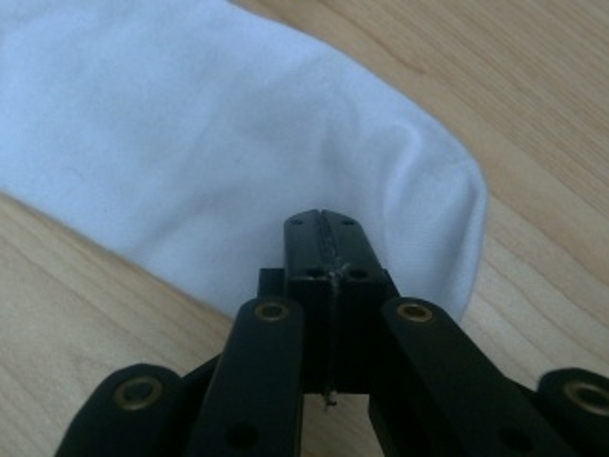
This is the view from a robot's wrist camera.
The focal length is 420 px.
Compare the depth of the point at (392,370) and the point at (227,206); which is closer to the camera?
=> the point at (392,370)
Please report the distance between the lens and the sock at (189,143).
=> 115 mm
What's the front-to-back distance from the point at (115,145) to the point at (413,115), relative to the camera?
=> 21 mm
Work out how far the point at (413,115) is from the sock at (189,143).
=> 69 mm
